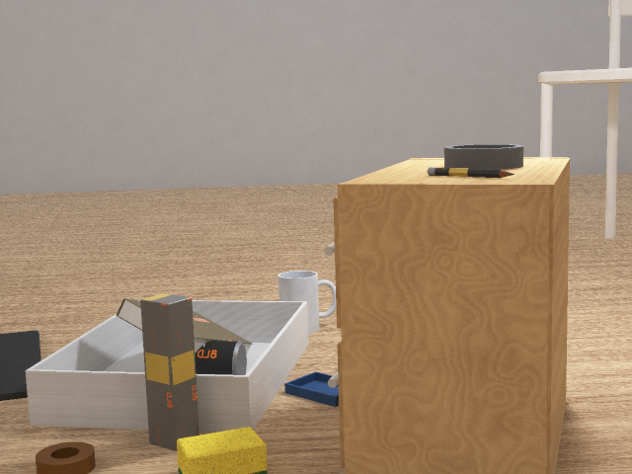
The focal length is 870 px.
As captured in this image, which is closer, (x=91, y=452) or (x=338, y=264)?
(x=338, y=264)

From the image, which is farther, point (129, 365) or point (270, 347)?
point (129, 365)

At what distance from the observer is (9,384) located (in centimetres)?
127.8

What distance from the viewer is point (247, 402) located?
108.7 centimetres

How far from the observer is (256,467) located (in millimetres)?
962

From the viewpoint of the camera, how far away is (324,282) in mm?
1566

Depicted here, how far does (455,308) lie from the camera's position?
0.859 meters

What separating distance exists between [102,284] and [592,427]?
1.266 metres

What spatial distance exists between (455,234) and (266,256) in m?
1.502

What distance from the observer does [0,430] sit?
113.3cm

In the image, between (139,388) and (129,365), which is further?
(129,365)

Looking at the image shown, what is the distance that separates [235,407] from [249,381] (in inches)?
1.49

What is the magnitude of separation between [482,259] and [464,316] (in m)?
0.061

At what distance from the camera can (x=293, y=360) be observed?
4.453 ft

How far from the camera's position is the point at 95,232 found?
2.845 meters

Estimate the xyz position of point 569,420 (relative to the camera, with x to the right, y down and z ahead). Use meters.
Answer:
(0.323, 0.234, 1.108)

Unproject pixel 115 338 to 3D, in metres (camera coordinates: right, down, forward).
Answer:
(-0.325, 0.164, 1.406)
